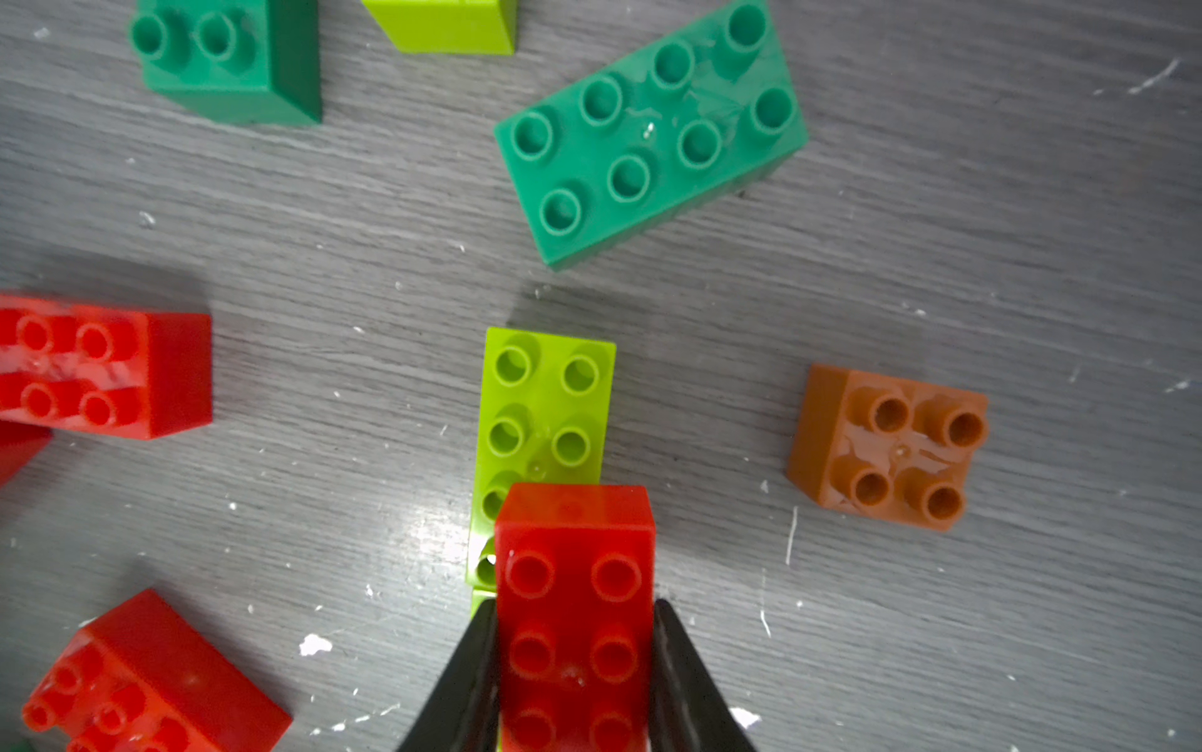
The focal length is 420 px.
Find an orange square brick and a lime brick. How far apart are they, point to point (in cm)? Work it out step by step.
Orange square brick: at (886, 440), depth: about 9.8 cm
Lime brick: at (548, 377), depth: about 10.3 cm
Difference across the image: about 8.0 cm
Depth difference = 10.3 - 9.8 = 0.5 cm
Distance = sqrt(difference across the image^2 + depth difference^2) = sqrt(8.0^2 + 0.5^2) = 8.0 cm
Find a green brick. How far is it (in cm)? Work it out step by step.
Location: (678, 123)
Opposite edges: (517, 194), (788, 73)
Size in the image = sqrt((788 - 517)^2 + (194 - 73)^2) = 297 px
Actual size: about 6.3 cm
Depth = focal length * actual size / size in the image = 420 * 6.3 / 297 = 8.9 cm
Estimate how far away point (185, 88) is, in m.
0.100
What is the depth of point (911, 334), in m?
0.112
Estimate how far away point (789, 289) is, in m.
0.113
